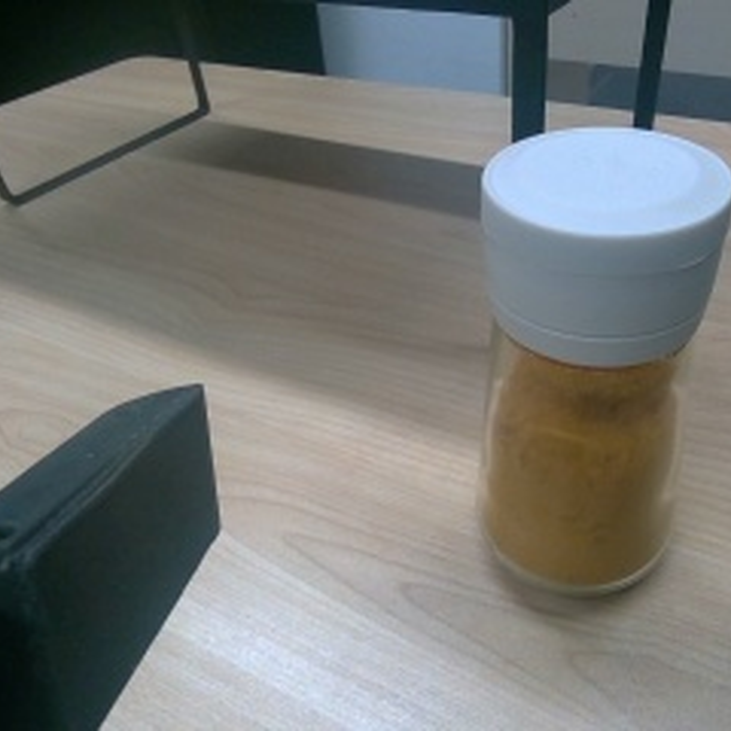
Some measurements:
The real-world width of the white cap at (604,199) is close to 2.4in.
